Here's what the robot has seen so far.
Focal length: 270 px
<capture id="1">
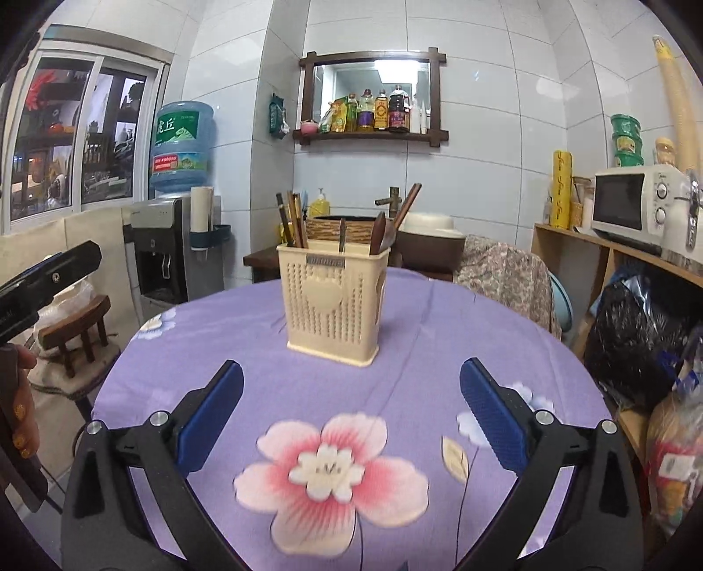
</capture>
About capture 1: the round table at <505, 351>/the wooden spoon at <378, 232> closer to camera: the wooden spoon
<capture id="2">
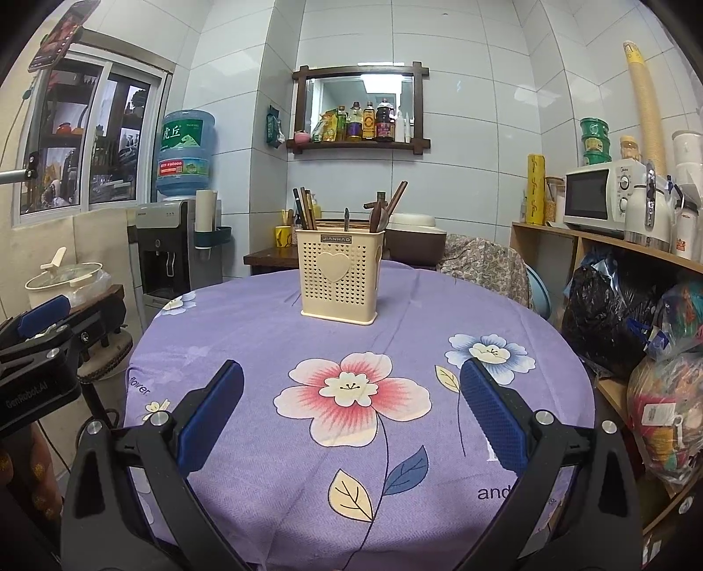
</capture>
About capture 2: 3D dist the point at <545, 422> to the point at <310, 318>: 43cm
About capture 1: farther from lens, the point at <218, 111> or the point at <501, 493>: the point at <218, 111>
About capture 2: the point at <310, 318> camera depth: 47cm
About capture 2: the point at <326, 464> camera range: 18cm
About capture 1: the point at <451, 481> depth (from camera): 18cm
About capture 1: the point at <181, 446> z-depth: 5cm
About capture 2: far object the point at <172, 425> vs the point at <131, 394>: the point at <131, 394>
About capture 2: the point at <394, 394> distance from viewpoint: 27cm
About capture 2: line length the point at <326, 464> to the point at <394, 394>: 12cm
